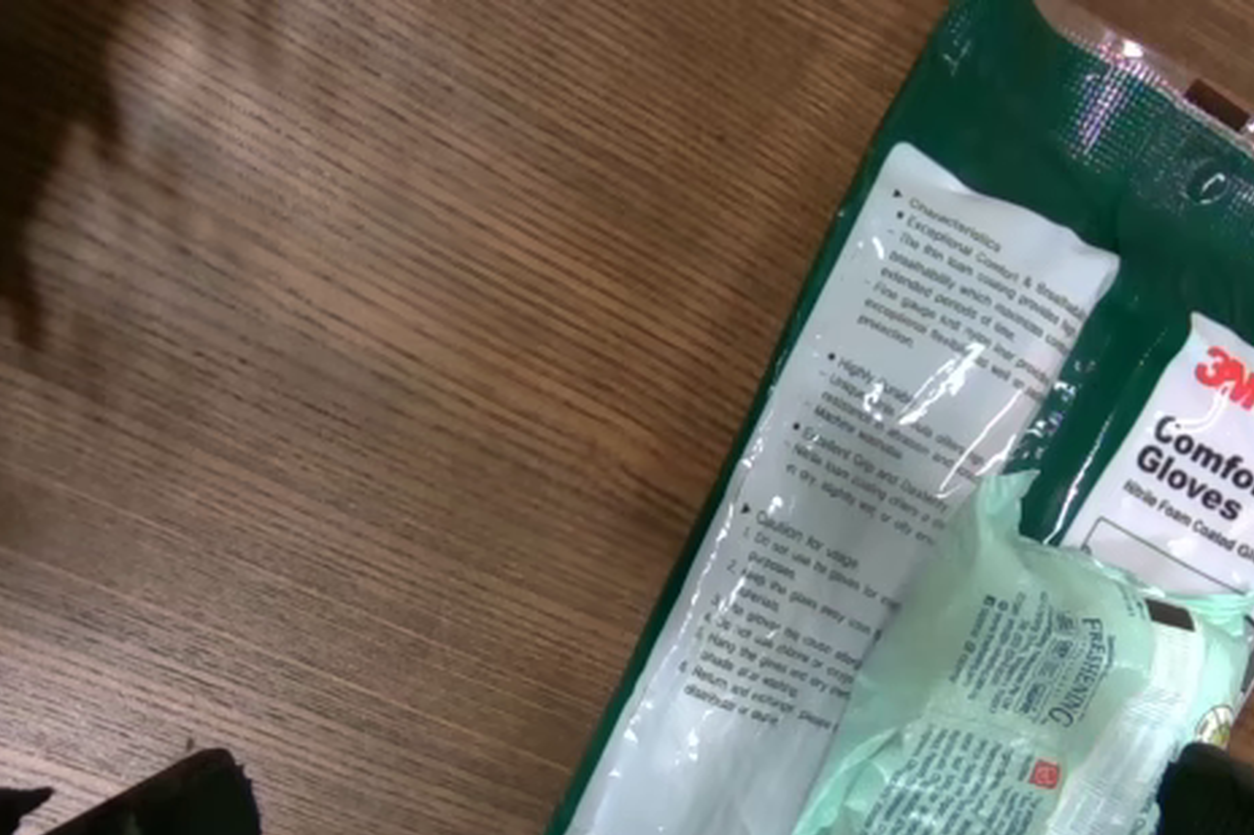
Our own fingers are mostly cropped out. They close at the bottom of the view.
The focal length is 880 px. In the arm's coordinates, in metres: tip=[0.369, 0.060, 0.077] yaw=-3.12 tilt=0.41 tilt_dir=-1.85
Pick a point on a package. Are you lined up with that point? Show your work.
Package: at (1044, 671)
Spot straight below the gripper: (656, 623)
Gap right in the image ≈ 0.065 m
Gap up in the image ≈ -0.001 m
Image right, in the arm's axes = (cos(yaw), sin(yaw)) = (cos(-3.12), sin(-3.12)) = (-1.000, -0.022)
Image up, in the arm's axes = (-sin(yaw), cos(yaw)) = (0.022, -1.000)
Move = gap right * image right + gap up * image up = 0.065 * (-1.000, -0.022) + (-0.001) * (0.022, -1.000) = (-0.065, 0.000) m
Goal = tip + move = (0.369, 0.060) + (-0.065, 0.000) = (0.304, 0.060) m
Length of the move = sqrt((-0.065)^2 + 0.000^2) = 0.065 m
Lined up (within 0.02 m)? 0.065 >= 0.02, so no
